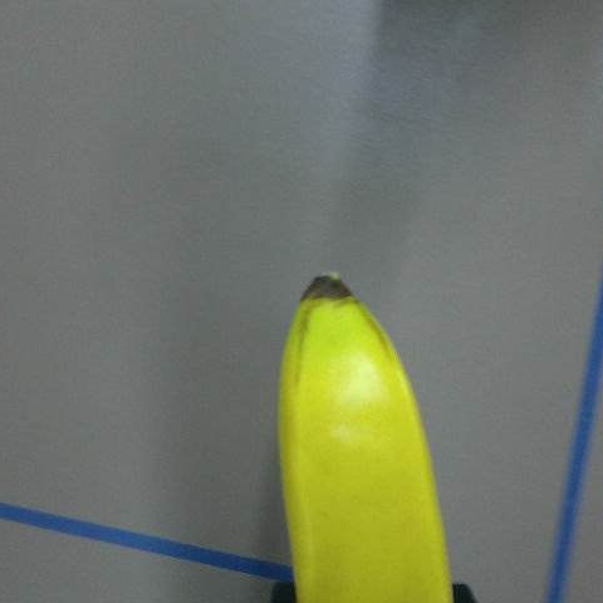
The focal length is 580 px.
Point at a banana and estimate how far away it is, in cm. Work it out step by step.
Pixel: (358, 478)
Endpoints: (280, 452), (424, 433)
Apparent size = √((424 - 280)² + (452 - 433)²) = 145 px
Physical size ≈ 3.4 cm
Distance from the camera = focal length · physical size / apparent size = 580 · 3.4 / 145 = 13.6 cm
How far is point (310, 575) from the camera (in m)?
0.124
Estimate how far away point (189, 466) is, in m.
0.360
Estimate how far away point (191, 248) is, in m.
0.356
